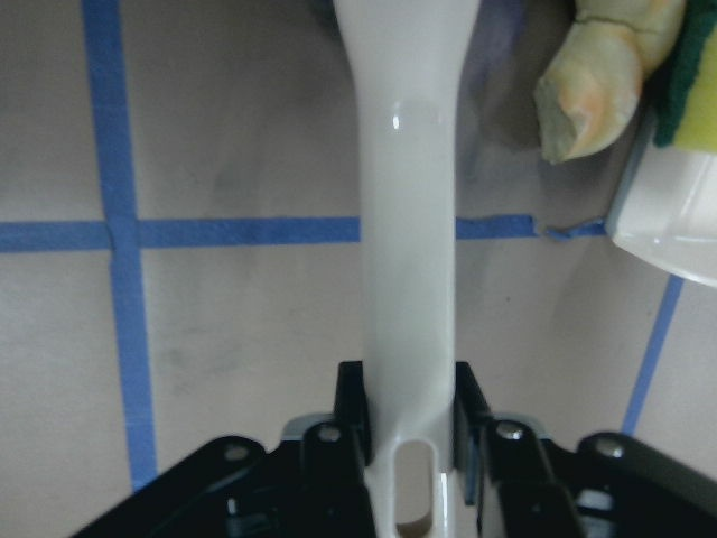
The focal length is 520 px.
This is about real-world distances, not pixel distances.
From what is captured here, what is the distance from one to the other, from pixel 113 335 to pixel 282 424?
0.246 feet

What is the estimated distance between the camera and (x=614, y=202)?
221 mm

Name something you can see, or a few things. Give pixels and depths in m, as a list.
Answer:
- croissant (594, 67): 0.168 m

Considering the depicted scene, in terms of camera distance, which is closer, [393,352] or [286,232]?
[393,352]

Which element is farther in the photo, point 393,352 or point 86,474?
point 86,474

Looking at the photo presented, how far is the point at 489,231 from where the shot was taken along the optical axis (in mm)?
209

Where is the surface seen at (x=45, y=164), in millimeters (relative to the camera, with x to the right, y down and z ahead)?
(-97, -31, 157)

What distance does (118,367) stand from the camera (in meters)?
0.187

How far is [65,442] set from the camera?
0.192 meters

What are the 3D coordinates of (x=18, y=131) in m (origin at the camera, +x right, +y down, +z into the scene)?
(-0.102, -0.040, 0.152)

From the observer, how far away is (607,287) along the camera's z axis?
0.779ft

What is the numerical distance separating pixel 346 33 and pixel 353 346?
0.405ft

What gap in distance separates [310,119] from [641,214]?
0.148m

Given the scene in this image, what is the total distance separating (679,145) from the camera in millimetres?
188

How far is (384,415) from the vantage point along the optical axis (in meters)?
0.135

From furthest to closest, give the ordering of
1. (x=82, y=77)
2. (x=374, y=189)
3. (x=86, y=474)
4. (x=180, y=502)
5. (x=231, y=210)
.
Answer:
(x=86, y=474), (x=231, y=210), (x=82, y=77), (x=374, y=189), (x=180, y=502)

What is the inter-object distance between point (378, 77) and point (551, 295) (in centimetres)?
14.4

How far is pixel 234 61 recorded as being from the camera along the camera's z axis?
161 millimetres
